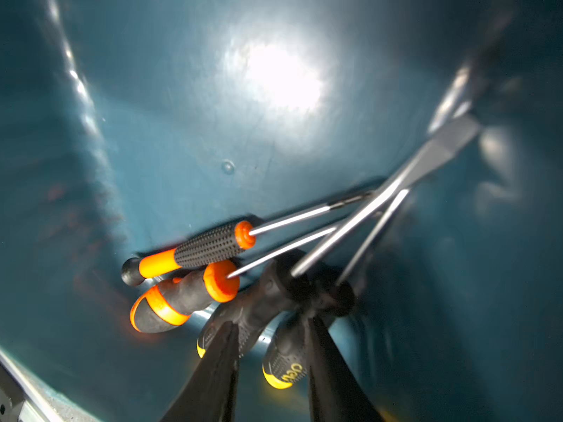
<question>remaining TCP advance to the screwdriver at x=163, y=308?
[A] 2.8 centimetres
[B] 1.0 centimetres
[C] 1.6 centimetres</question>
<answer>A</answer>
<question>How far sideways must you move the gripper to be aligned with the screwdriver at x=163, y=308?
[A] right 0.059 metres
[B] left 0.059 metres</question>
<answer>B</answer>
